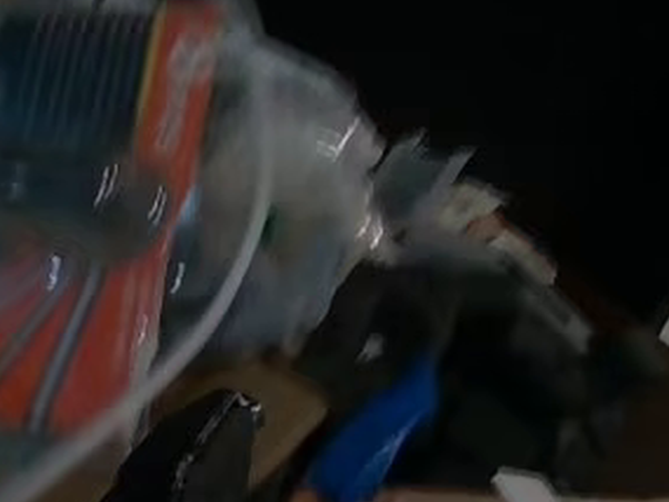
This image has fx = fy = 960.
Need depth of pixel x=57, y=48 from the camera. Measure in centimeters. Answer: The camera is 30.7 cm from pixel x=57, y=48.
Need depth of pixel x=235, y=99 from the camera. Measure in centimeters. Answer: The camera is 30.2 cm from pixel x=235, y=99.
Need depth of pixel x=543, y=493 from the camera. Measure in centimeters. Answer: The camera is 27.5 cm from pixel x=543, y=493.
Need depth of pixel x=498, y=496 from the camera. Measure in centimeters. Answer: The camera is 26.9 cm from pixel x=498, y=496.
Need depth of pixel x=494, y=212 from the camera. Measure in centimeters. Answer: The camera is 52.7 cm from pixel x=494, y=212.
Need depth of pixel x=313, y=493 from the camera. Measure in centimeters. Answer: The camera is 25.8 cm from pixel x=313, y=493.
